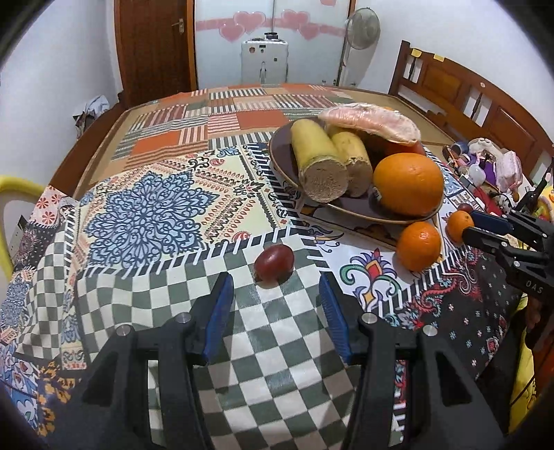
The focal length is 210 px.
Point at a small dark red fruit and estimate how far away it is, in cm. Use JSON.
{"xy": [274, 263], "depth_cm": 13.1}
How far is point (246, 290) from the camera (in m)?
0.133
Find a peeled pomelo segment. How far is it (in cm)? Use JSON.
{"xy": [383, 122], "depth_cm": 16.7}
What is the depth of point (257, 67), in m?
1.329
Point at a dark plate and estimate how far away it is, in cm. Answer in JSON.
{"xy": [364, 207], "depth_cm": 16.9}
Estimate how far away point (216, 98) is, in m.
0.878
